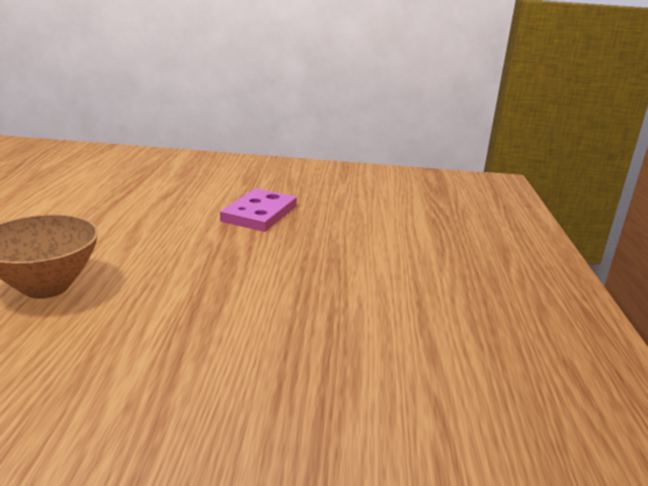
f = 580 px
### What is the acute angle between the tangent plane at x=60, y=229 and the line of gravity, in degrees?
24

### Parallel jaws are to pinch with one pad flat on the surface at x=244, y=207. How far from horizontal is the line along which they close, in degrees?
89

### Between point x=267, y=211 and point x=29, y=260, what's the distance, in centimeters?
23.9

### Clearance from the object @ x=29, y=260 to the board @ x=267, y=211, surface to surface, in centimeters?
15.4

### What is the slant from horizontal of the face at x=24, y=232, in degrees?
66

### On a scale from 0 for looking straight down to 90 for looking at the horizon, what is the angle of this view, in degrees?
64

